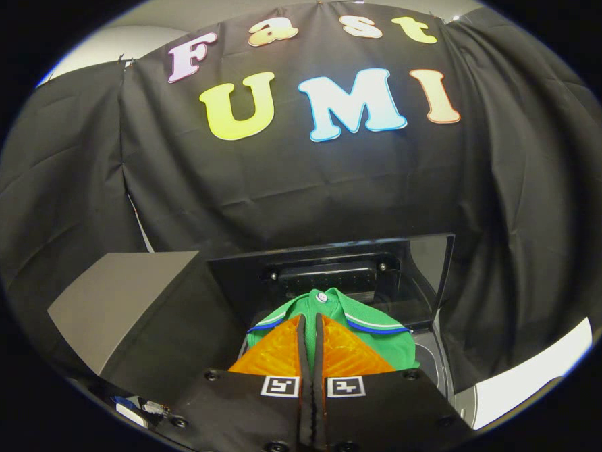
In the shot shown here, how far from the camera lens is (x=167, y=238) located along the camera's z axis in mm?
926

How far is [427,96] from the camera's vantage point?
607 mm

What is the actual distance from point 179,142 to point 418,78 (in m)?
1.033

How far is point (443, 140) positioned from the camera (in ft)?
2.201

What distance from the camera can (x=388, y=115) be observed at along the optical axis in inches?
26.34

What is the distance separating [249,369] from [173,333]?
244mm

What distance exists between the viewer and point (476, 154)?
2.098 ft

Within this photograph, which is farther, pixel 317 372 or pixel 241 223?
pixel 241 223

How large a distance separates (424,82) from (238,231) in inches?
42.06

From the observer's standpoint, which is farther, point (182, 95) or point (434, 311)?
point (182, 95)

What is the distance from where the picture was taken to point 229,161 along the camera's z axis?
836 millimetres

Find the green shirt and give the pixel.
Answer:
[343,315]

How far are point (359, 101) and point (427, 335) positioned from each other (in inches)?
32.78

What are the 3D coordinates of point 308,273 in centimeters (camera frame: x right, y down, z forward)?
(0.9, 7.1, 28.3)

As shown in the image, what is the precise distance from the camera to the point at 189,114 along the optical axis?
0.754 m

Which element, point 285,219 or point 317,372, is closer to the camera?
point 317,372

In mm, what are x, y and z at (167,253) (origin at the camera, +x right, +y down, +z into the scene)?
(-256, 57, 363)

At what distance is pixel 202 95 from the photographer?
0.727 metres
